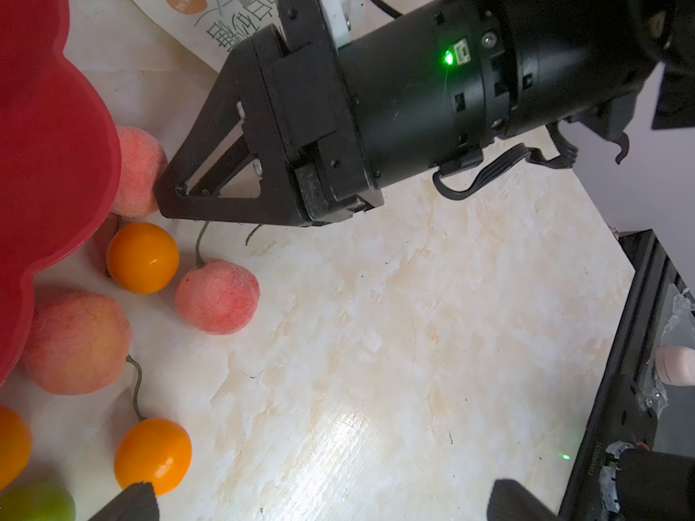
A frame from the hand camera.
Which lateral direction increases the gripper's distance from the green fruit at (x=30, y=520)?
Right

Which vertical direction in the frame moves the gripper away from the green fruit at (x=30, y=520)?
Up

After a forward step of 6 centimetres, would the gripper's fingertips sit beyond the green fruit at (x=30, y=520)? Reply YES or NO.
YES

